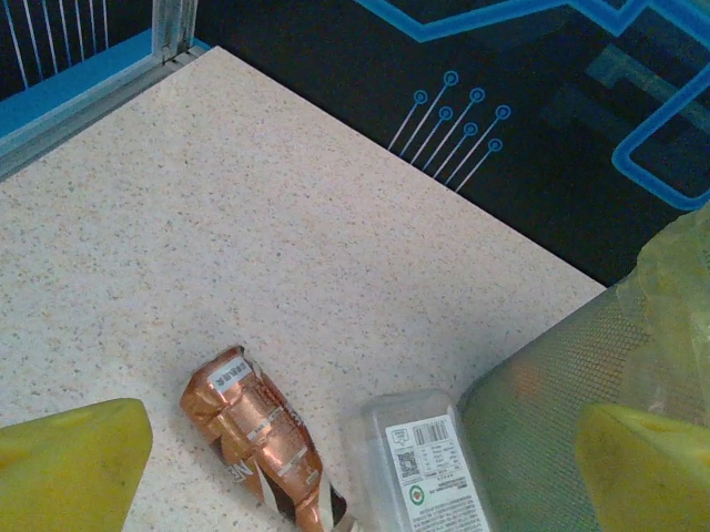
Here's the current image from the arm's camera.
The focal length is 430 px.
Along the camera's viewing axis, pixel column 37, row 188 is 0.36m out.
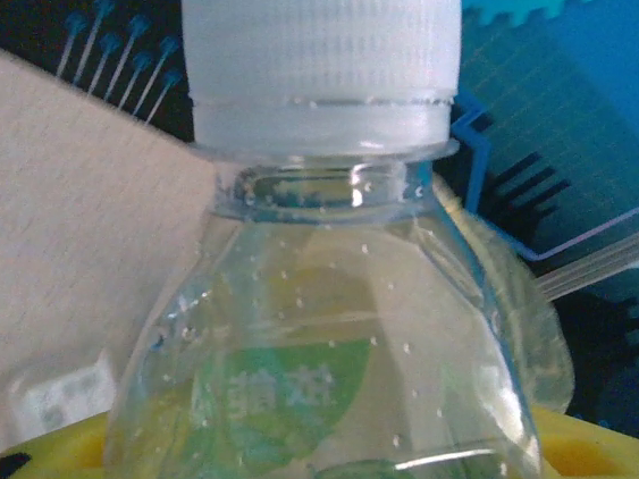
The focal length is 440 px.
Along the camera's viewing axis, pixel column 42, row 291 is 0.42m out.
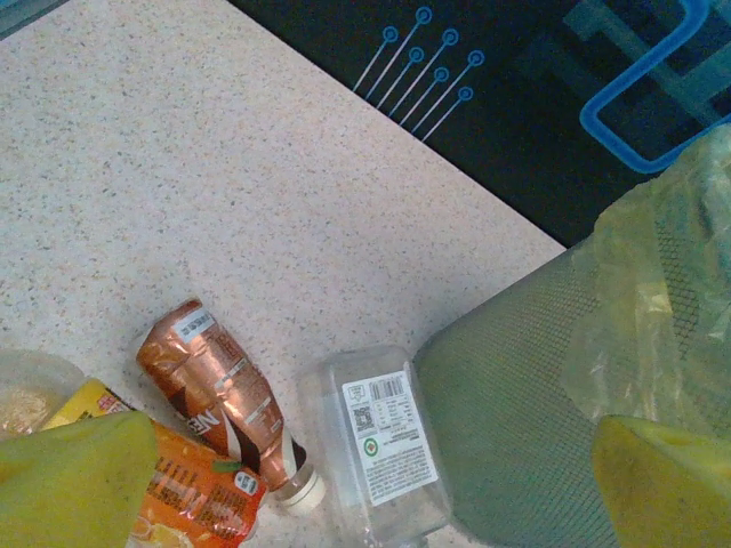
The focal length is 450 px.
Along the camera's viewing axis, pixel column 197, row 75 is 0.44m out.
